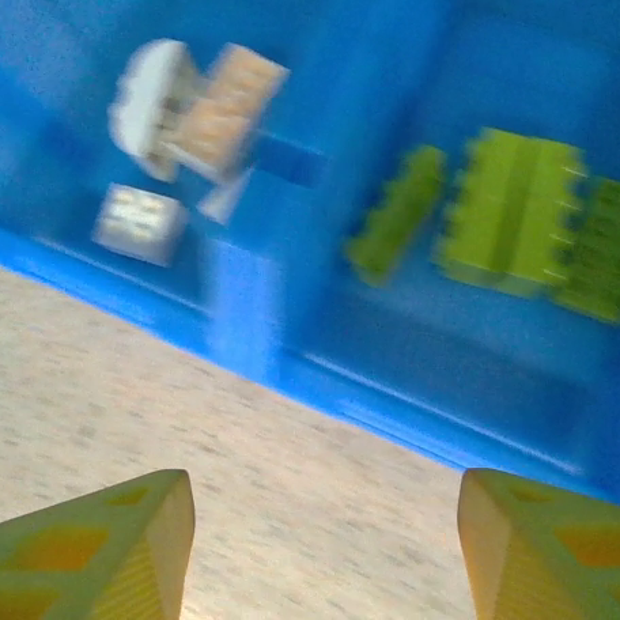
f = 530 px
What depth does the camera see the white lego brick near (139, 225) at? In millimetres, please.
258 mm
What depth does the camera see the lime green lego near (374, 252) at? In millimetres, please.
239 mm
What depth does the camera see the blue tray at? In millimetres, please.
258 mm
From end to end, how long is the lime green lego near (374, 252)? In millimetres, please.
69 mm
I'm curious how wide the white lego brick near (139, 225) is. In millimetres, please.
40 mm
